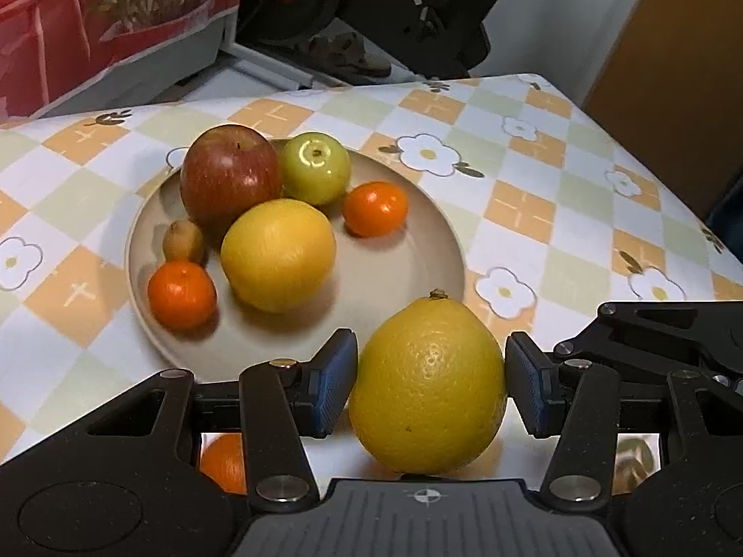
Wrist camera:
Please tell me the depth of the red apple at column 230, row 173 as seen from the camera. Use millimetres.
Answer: Roughly 256 millimetres from the viewpoint.
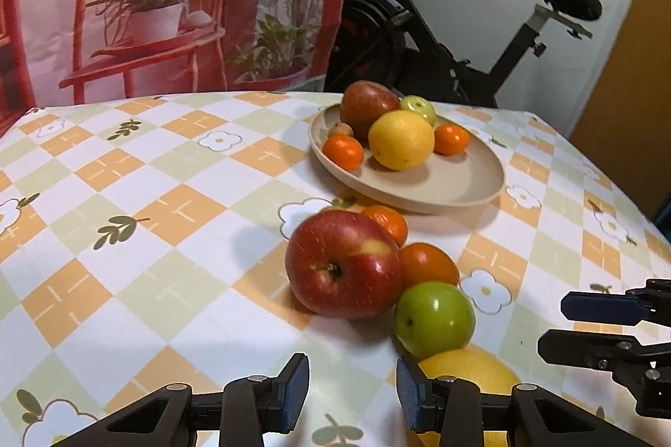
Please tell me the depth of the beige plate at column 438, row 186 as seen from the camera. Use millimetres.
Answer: Roughly 334 millimetres from the viewpoint.
